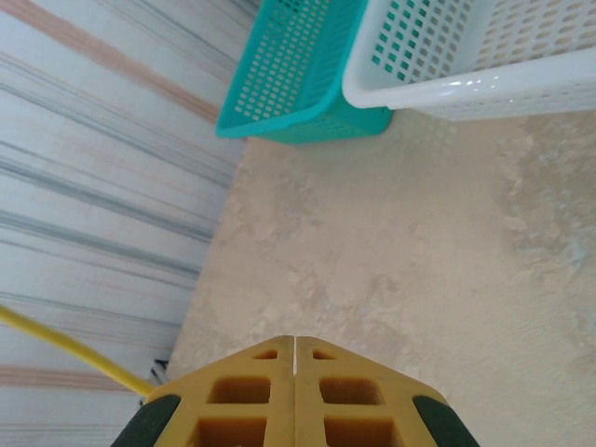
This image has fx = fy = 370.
**In terms of depth, which comes first from the camera: the surface at column 153, row 315 or the surface at column 60, row 216?
A) the surface at column 60, row 216 B) the surface at column 153, row 315**
A) the surface at column 60, row 216

**the surface at column 429, row 321 further than 5.5 in from cam
A) Yes B) No**
A) Yes

**Work out how much farther the surface at column 178, row 156 lies from the camera than the surface at column 86, row 76 does.
A) 2 in B) 4 in C) 13 in D) 7 in**
B) 4 in

**how far is the surface at column 429, row 321 from the surface at column 153, row 315 in real life
A) 21 in B) 8 in C) 5 in D) 13 in**
A) 21 in

**Find the depth of the surface at column 374, row 23.
A) 21 in B) 4 in C) 7 in D) 12 in**
D) 12 in

**Check whether the distance from the camera to the surface at column 399, row 91 exceeds 21 in.
A) Yes B) No**
B) No

